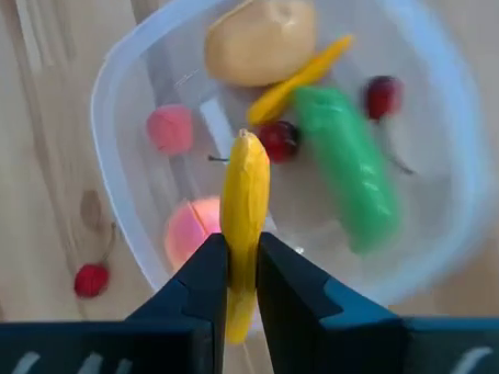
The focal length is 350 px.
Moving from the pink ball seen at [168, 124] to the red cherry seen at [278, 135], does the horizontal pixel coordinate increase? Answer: yes
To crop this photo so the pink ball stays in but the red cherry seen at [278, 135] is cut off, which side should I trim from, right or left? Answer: right
